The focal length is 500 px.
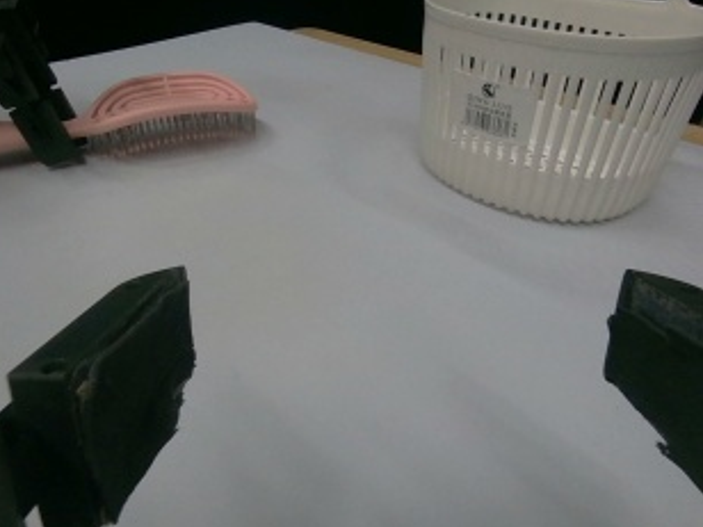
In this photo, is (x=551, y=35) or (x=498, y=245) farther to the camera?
(x=498, y=245)

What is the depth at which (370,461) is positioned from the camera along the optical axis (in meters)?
0.17

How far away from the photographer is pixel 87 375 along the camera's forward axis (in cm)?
6.0

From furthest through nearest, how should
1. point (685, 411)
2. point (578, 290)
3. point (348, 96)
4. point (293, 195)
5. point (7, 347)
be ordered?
point (348, 96) > point (293, 195) > point (578, 290) > point (7, 347) > point (685, 411)

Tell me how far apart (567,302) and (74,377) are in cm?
21.8

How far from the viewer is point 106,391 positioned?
2.48 inches

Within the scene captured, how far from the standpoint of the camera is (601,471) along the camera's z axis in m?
0.17

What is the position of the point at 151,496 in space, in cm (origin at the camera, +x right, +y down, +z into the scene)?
(-6.4, 7.5, 15.8)

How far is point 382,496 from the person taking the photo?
0.517 ft

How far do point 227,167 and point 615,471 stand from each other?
0.28 m

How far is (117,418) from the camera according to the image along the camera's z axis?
66 millimetres

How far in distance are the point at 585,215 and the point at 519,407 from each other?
14.0 centimetres

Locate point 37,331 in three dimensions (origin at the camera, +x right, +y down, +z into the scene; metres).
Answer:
(-0.137, 0.030, 0.214)

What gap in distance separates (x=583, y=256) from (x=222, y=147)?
0.826ft

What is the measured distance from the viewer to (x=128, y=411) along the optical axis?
2.71 inches

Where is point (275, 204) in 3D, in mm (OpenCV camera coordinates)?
(-46, -36, 299)

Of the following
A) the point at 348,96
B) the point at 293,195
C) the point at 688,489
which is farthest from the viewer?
the point at 348,96

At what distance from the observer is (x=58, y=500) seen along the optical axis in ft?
0.21

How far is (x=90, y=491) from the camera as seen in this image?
0.06m

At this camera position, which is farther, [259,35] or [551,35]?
[259,35]

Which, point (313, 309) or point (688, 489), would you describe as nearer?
point (688, 489)

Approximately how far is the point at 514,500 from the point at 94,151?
34.7cm

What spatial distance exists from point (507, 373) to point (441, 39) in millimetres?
179
